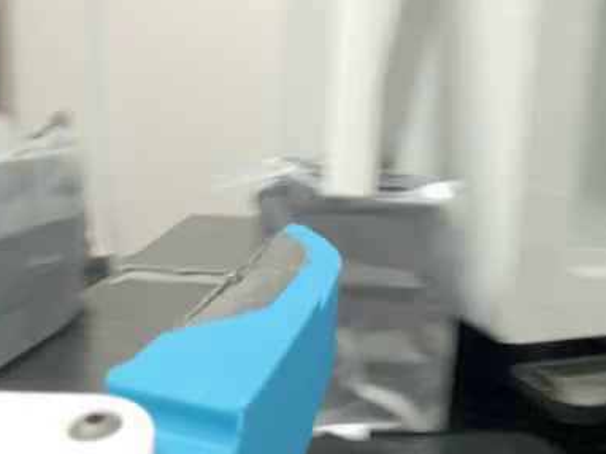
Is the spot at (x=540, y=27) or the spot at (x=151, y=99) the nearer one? the spot at (x=540, y=27)
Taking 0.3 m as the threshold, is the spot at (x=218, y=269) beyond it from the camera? yes
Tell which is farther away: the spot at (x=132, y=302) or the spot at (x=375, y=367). the spot at (x=132, y=302)
